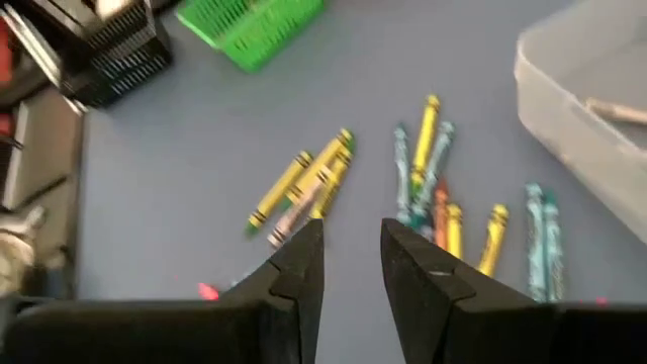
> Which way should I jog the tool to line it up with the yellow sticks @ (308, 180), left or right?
Left.
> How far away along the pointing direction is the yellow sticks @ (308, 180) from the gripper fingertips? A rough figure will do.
17 centimeters.
